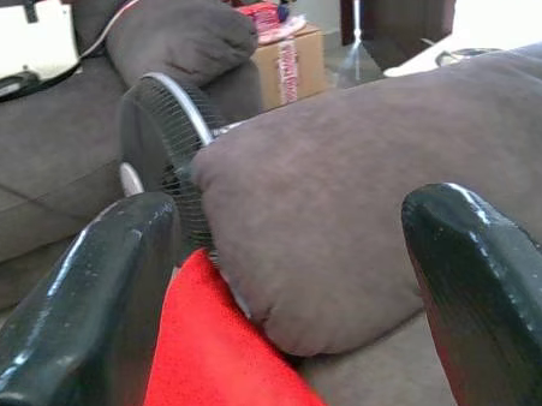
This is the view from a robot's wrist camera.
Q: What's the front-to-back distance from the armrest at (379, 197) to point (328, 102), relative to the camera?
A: 8.6 cm, approximately.
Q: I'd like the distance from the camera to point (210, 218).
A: Depth: 49.7 cm.
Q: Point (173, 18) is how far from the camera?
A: Its depth is about 92.0 cm.
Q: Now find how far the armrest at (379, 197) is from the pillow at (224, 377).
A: About 21.1 cm.
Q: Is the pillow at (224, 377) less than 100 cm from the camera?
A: yes
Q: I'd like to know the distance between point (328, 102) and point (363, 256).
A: I get 19.0 cm.
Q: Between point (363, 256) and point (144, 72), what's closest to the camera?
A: Point (363, 256) is nearer the lens.
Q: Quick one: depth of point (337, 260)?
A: I'd say 43.3 cm.
